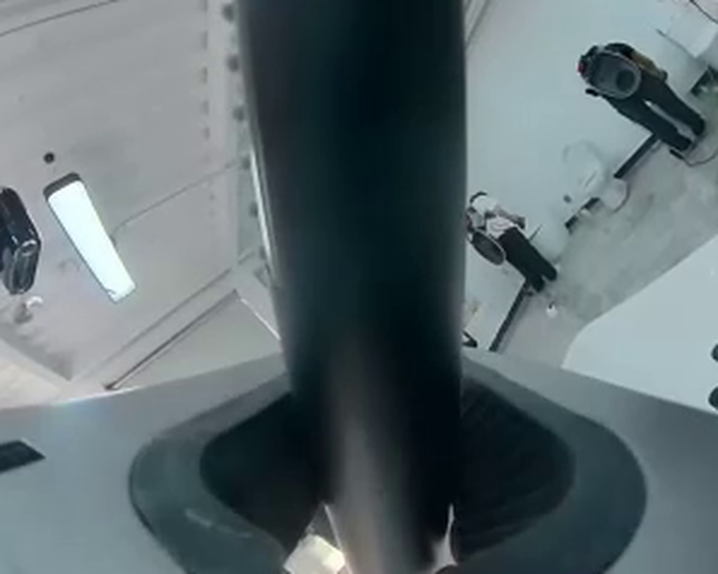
distance camera to the spot at 196,172 (m): 2.5
the spot at 521,10 range from camera (m): 2.9
the spot at 478,334 z distance from camera (m): 4.2
depth at the spot at 620,8 (m): 2.3
distance between the spot at 196,172 and the spot at 502,126 (m): 3.6
